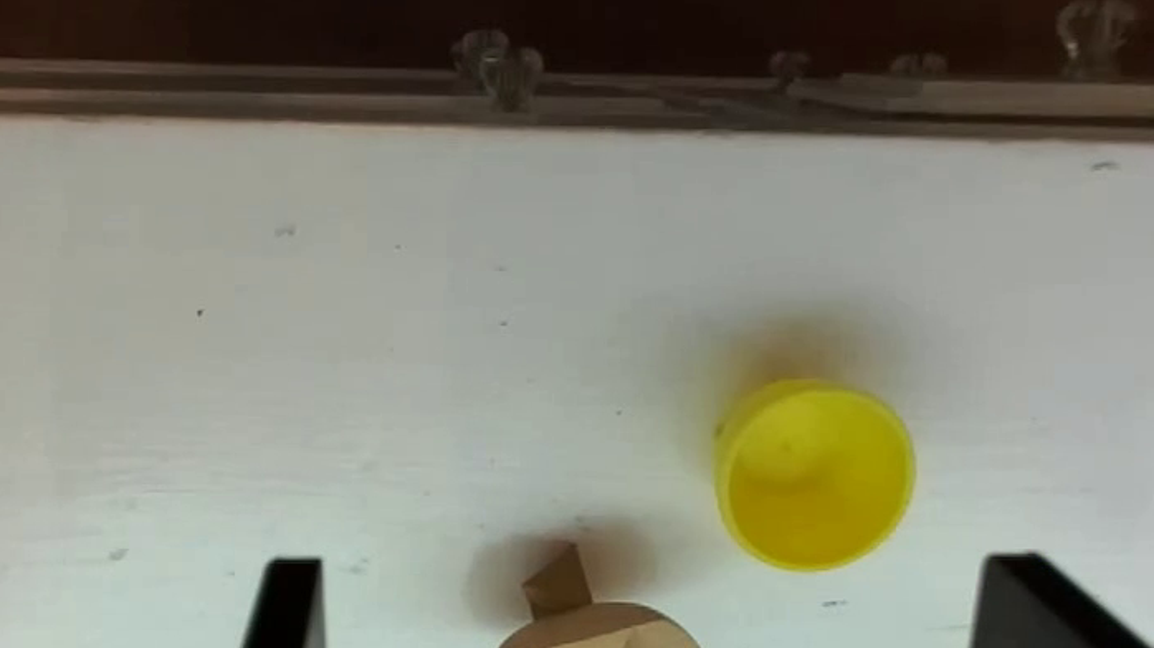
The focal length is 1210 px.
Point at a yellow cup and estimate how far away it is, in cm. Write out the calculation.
Position in the image: (812, 443)
Edge pixels: (716, 475), (913, 475)
Apparent span = 913 - 716 = 197 px
Actual span ~ 5.7 cm
Depth = focal length * actual span / apparent span = 1210 * 5.7 / 197 = 35.0 cm
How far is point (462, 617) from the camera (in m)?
0.415
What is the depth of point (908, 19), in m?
1.155
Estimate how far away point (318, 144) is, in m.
0.364
